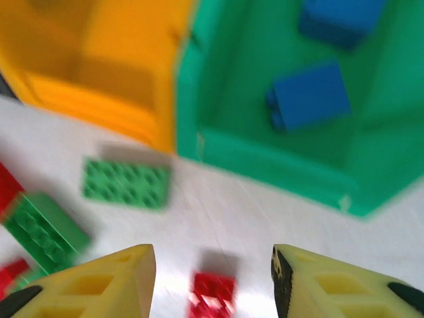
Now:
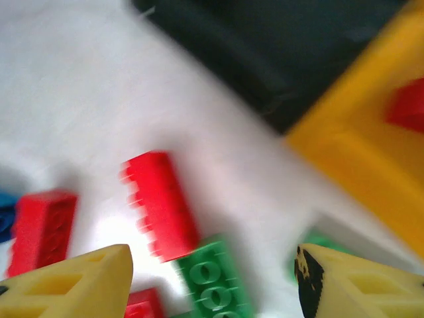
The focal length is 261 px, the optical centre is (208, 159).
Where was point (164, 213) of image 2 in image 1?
out of view
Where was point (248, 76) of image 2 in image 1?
out of view
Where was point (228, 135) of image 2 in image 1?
[24, 120]
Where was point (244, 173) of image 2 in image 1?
[45, 142]
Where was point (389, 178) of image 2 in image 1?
[69, 92]
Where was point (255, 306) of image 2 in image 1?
[91, 235]
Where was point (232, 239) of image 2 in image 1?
[57, 193]
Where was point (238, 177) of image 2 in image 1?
[42, 146]
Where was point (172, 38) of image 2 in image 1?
out of view
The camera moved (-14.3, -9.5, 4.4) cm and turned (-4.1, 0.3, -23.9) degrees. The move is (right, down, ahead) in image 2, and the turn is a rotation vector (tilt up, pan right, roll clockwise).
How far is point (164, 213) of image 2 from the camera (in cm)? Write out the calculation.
Match in image 1: out of view, so can't triangulate
Depth by eye ~ 15.1 cm
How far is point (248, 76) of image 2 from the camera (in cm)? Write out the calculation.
Match in image 1: out of view, so can't triangulate
Depth by eye ~ 12.8 cm
